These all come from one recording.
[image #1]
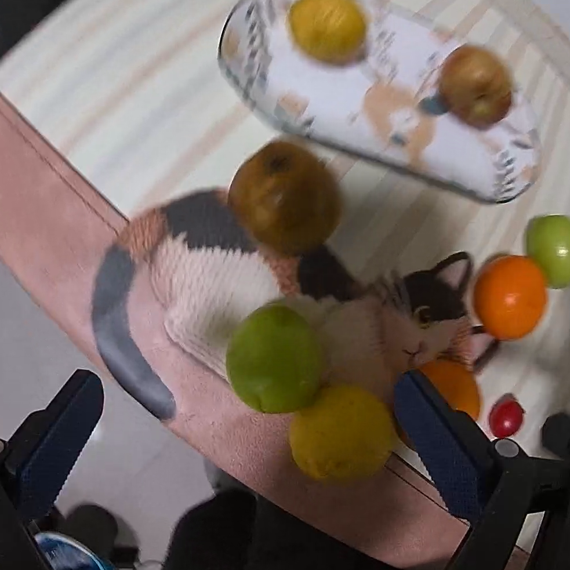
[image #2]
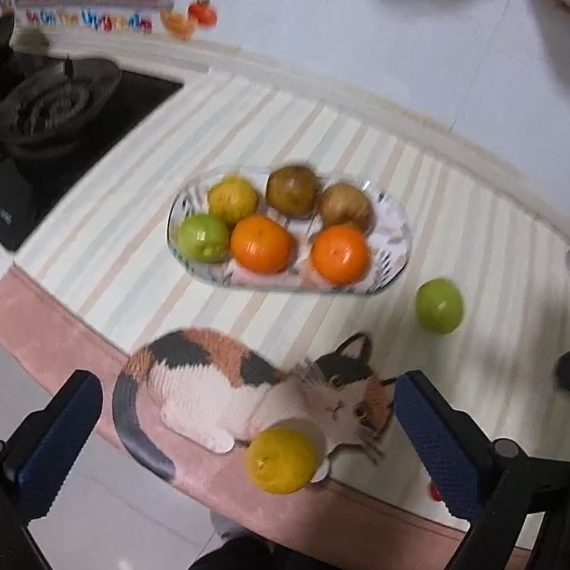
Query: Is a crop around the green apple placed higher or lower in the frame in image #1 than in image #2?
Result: lower
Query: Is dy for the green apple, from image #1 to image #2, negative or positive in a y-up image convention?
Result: positive
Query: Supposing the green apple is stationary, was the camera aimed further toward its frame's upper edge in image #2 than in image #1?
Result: no
